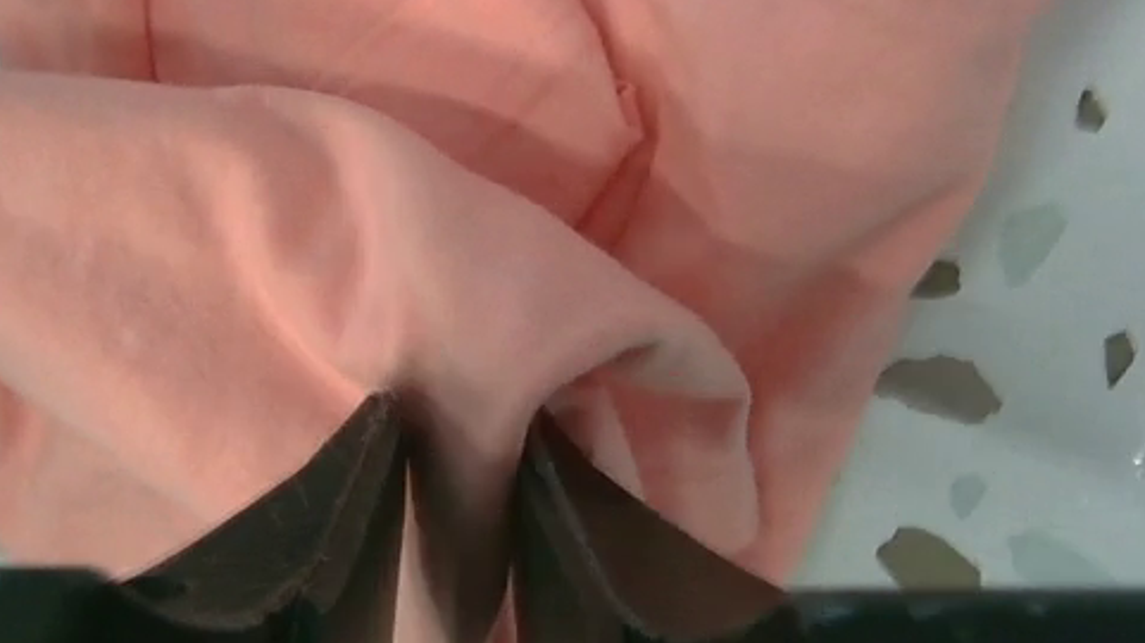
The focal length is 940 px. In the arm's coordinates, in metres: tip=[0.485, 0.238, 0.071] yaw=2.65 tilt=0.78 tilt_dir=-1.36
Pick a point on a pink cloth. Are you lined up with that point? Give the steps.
Pink cloth: pixel (586, 89)
Where the gripper would land if lowered straight down: (575, 329)
Error right in the picture ≈ 0.002 m
Error up in the picture ≈ 0.047 m
Picture right, in the arm's axes = (cos(yaw), sin(yaw)) = (cos(2.65), sin(2.65)) = (-0.882, 0.472)
Picture up, in the arm's axes = (-sin(yaw), cos(yaw)) = (-0.472, -0.882)
Move = error right · picture right + error up · picture up = 0.002 · (-0.882, 0.472) + 0.047 · (-0.472, -0.882) = (-0.024, -0.041) m
New position = tip + move = (0.485, 0.238) + (-0.024, -0.041) = (0.461, 0.197) m
Length of the move = √((-0.024)² + (-0.041)²) = 0.048 m
Lined up (within 0.02 m)? 0.048 ≥ 0.02, so no
